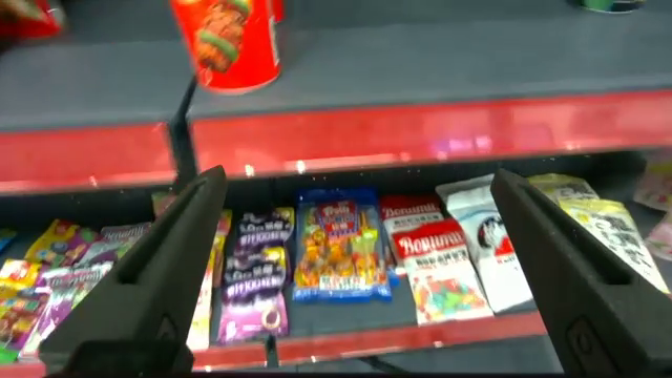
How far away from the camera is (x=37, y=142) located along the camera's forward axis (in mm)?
238

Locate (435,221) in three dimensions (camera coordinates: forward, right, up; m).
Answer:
(0.644, 0.189, -0.044)

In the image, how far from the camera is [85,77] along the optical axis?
27.9 cm

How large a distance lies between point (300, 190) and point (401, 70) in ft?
1.450

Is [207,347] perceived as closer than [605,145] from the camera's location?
No

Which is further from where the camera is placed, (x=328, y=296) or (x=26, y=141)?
(x=328, y=296)

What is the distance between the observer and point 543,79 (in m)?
0.260

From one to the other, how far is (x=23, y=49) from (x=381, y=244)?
0.533 meters

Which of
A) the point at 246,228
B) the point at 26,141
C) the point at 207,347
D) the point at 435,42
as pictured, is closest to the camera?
the point at 26,141

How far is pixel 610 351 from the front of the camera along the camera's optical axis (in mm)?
72

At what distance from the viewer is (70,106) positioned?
24.9cm

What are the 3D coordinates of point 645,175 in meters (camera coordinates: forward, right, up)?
(0.687, 0.626, 0.044)

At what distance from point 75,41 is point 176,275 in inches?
14.36

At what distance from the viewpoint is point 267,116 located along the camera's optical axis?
0.239m

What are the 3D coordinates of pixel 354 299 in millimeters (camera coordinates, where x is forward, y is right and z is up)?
(564, 33, -167)

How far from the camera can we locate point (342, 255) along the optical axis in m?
0.599

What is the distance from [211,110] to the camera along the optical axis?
0.240m

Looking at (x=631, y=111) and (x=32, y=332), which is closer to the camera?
(x=631, y=111)

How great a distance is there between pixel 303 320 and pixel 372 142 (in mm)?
392

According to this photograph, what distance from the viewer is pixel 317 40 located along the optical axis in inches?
12.62

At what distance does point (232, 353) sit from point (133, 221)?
1.219 ft

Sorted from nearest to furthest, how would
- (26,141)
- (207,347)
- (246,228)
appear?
(26,141), (207,347), (246,228)

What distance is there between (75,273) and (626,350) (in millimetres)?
731
